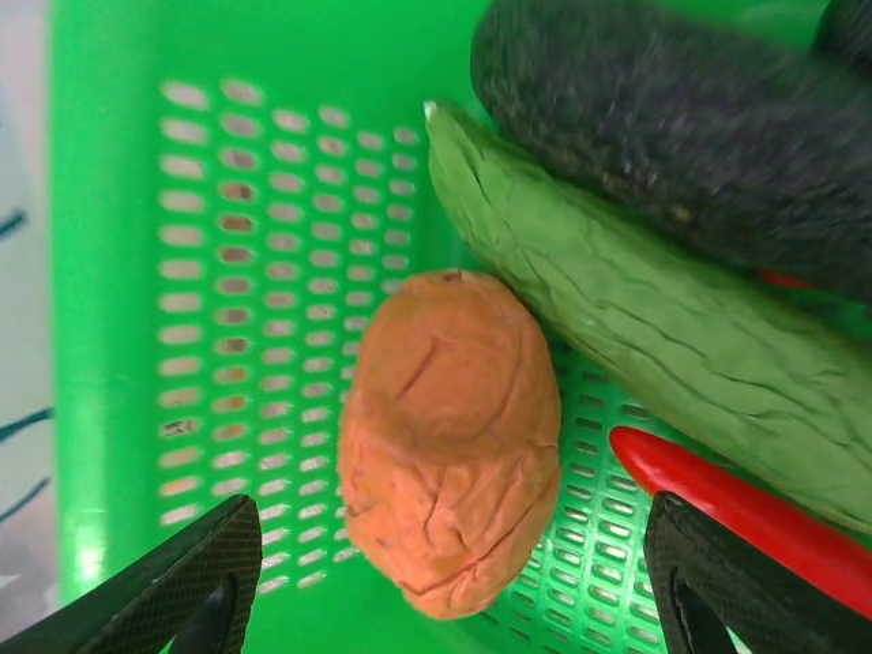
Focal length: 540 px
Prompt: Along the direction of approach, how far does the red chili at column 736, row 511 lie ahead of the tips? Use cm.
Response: 1.2

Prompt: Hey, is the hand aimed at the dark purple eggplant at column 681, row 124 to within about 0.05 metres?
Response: No

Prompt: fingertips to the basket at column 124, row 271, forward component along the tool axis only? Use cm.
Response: 3.2

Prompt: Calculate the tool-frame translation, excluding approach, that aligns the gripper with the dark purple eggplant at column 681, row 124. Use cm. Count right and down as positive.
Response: [4.0, -6.4]

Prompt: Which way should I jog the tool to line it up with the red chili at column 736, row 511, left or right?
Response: right

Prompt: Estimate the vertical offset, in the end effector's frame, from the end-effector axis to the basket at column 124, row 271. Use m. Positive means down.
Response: -0.035

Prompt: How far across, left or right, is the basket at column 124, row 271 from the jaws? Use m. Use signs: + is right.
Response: -0.068

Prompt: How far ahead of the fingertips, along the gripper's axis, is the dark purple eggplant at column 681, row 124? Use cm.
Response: 3.0

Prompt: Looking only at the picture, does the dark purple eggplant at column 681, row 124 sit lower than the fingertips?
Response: No

